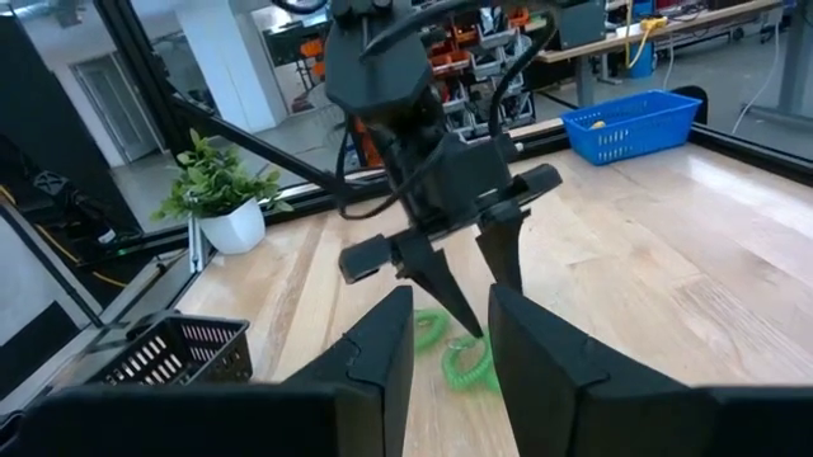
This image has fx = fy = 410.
Please give the three-axis offset from the jaws to the keychains at x=455, y=349. No need to be exact.
27 mm to the right / 151 mm down / 181 mm forward

